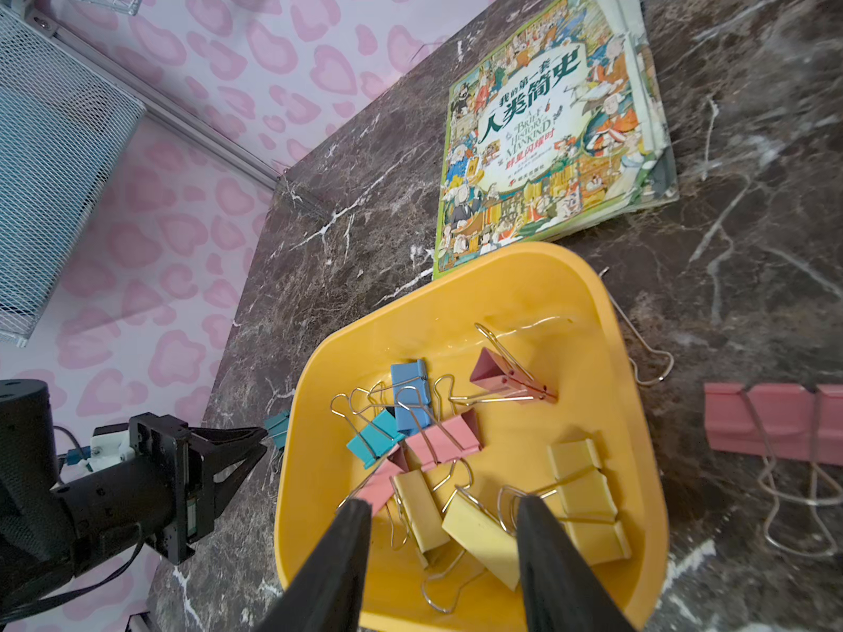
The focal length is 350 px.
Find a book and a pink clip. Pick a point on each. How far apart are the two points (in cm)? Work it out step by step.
Book: at (559, 154), depth ~ 26.2 cm
Pink clip: at (460, 426), depth ~ 23.1 cm
Difference across the image ~ 19.4 cm
Depth difference = 26.2 - 23.1 = 3.1 cm
Distance = sqrt(difference across the image**2 + depth difference**2) = sqrt(19.4**2 + 3.1**2) = 19.6 cm
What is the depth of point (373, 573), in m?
0.232
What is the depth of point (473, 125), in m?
0.351
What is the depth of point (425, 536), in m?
0.218
